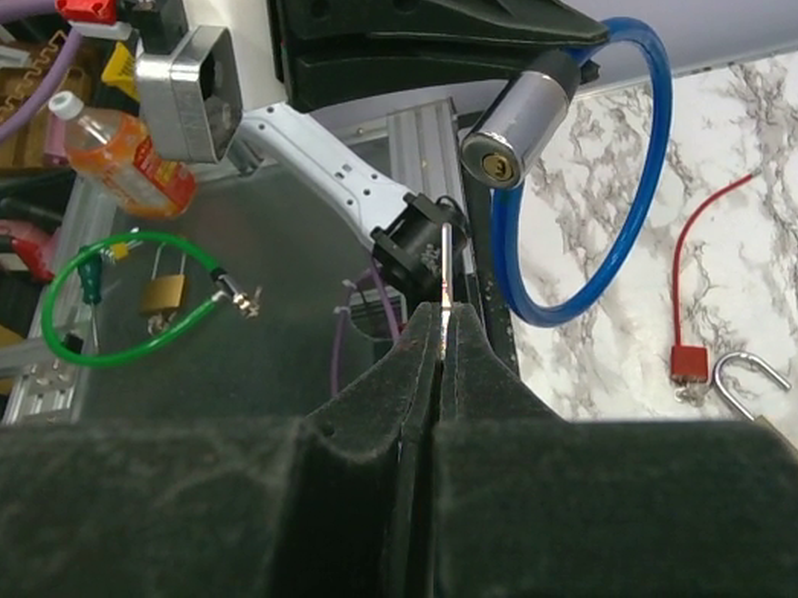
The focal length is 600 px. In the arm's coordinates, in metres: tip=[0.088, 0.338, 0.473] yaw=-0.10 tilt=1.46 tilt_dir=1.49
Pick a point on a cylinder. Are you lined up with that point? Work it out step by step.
Cylinder: at (511, 133)
Where the gripper would land if it went straight down: (563, 539)
Offset right in the picture ≈ 0.017 m (measured parallel to the ground, though from here the point appears left of the landing spot)
Offset up in the picture ≈ 0.070 m
Picture right, in the arm's axes = (cos(yaw), sin(yaw)) = (cos(-0.10), sin(-0.10)) = (0.995, -0.100)
Picture up, in the arm's axes = (-sin(yaw), cos(yaw)) = (0.100, 0.995)
Move = offset right · picture right + offset up · picture up = 0.017 · (0.995, -0.100) + 0.070 · (0.100, 0.995) = (0.024, 0.068) m
New position = tip + move = (0.088, 0.338) + (0.024, 0.068) = (0.112, 0.406) m
Distance to move = √(0.024² + 0.068²) = 0.072 m
Lined up (within 0.02 m)? 0.072 ≥ 0.02, so no
